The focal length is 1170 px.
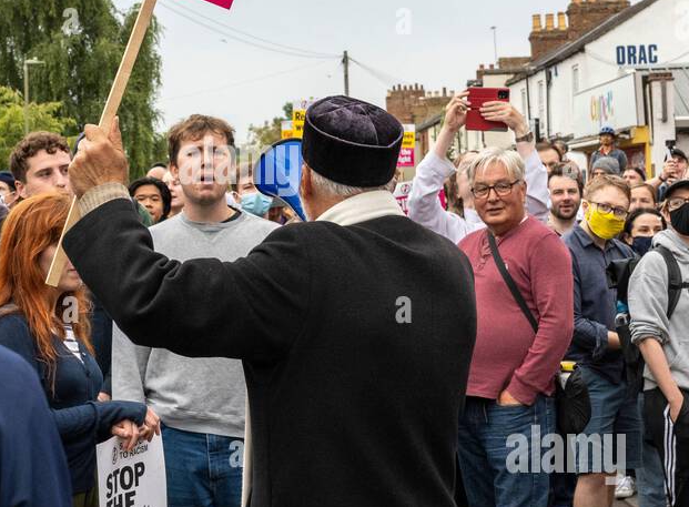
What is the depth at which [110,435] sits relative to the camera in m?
4.23

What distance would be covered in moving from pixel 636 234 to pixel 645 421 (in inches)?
79.1

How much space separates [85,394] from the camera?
4269 millimetres

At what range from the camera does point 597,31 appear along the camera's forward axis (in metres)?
39.5

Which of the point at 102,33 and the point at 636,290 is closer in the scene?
the point at 636,290

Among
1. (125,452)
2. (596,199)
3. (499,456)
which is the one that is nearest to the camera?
(125,452)

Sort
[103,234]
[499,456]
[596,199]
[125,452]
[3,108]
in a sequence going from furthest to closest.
[3,108], [596,199], [499,456], [125,452], [103,234]

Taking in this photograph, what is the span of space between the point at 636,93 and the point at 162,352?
31036 millimetres

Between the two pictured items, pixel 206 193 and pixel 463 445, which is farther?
pixel 463 445

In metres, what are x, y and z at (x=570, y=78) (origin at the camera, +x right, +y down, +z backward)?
(7.93, -6.19, -42.07)

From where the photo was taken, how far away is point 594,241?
279 inches

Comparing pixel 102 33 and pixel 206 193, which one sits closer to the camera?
pixel 206 193

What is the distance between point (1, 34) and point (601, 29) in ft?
63.8

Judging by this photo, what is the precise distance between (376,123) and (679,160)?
1128 cm

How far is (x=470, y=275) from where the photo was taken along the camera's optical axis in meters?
3.14

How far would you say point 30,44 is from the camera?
118 feet

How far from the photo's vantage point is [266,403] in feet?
9.26

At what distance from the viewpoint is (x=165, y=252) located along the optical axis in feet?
16.1

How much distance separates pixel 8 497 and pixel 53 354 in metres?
2.73

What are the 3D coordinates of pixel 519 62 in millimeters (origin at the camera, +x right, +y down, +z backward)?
(8116, -8900, -55344)

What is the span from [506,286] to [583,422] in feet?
2.53

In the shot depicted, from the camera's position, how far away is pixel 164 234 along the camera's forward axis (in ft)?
16.4

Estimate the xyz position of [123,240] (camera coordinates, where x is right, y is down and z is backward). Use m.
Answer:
(-0.51, -0.03, -2.66)
